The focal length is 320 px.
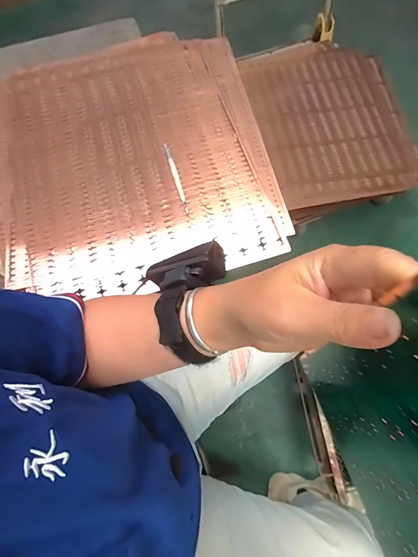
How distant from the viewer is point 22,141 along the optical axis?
59.2 cm

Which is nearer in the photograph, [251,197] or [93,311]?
[93,311]

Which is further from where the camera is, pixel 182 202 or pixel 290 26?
pixel 290 26

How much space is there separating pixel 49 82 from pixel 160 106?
22.7 cm

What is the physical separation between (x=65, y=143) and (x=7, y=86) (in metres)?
0.22

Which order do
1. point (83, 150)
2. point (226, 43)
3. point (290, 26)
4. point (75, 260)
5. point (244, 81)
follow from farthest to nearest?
1. point (290, 26)
2. point (244, 81)
3. point (226, 43)
4. point (83, 150)
5. point (75, 260)

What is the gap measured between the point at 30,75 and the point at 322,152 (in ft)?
2.34

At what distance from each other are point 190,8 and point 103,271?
4.455ft

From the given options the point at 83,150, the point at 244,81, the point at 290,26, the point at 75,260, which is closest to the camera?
the point at 75,260

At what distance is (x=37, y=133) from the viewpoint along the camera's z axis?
0.59m

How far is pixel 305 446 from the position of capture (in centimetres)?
88.6

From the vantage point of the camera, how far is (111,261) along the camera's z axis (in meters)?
0.51

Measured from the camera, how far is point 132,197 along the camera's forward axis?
544mm

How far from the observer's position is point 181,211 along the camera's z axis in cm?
53.2

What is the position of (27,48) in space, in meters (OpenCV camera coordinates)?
(-0.407, -0.518, 0.719)

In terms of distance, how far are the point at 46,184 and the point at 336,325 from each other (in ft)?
1.82

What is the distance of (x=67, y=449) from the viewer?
18.9 centimetres

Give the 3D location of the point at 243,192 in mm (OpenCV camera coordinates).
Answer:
(59, -146, 544)

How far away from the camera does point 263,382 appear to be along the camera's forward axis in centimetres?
93.9

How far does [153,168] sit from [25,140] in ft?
0.83

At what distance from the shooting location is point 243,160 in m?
0.57

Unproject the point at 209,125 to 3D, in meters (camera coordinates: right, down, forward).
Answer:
(0.000, -0.284, 0.595)

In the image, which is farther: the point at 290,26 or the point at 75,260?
the point at 290,26
